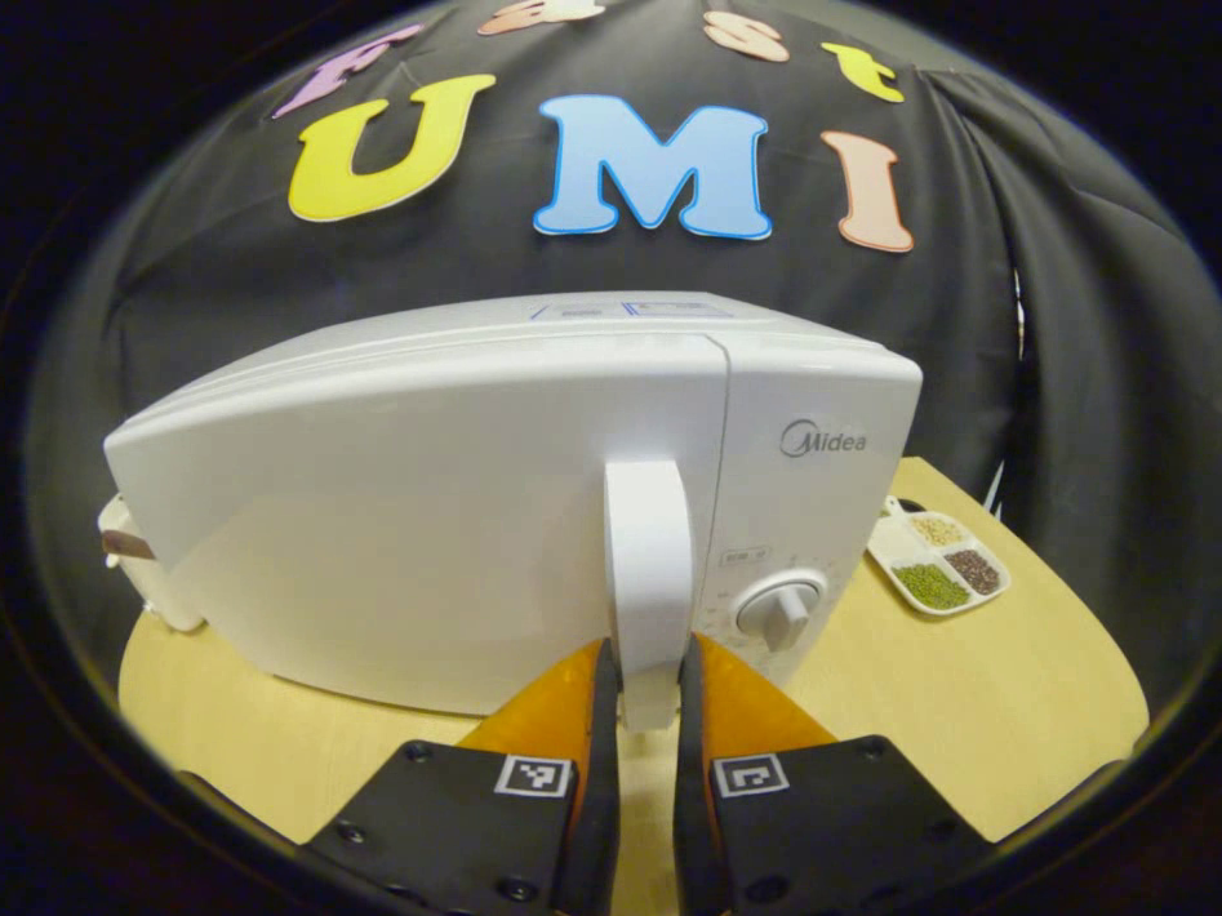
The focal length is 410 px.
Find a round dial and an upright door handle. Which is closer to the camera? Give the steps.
Round dial: at (781, 609), depth ≈ 15.5 cm
Upright door handle: at (648, 581), depth ≈ 10.1 cm
Compare the depths: 10.1 < 15.5
Closer to the camera: upright door handle
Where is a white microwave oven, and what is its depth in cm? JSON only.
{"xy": [439, 516], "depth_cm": 12.3}
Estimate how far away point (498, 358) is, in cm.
10.4
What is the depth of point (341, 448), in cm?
10.5
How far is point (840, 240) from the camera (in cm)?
55.1
